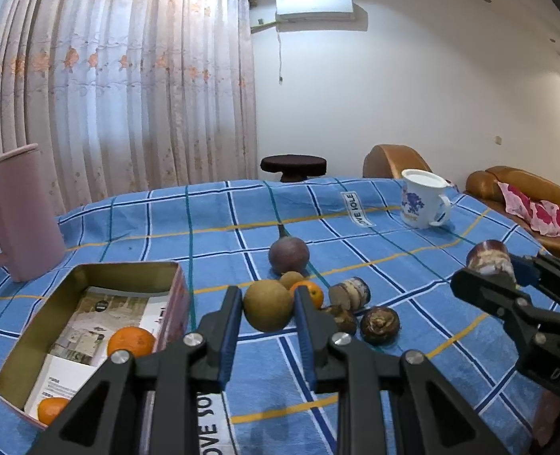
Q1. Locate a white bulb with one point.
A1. not in frame

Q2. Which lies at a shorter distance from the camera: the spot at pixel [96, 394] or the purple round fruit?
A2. the spot at pixel [96, 394]

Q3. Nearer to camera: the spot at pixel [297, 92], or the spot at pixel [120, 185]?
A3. the spot at pixel [120, 185]

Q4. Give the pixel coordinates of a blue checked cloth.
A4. [413, 336]

